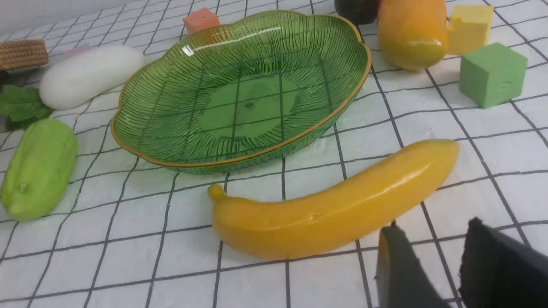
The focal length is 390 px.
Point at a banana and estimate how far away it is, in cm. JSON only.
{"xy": [297, 228], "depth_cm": 23.4}
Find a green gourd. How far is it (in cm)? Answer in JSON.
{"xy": [40, 167], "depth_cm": 33.7}
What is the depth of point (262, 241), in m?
0.240
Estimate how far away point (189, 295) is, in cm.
25.3
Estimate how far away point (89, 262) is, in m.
0.294
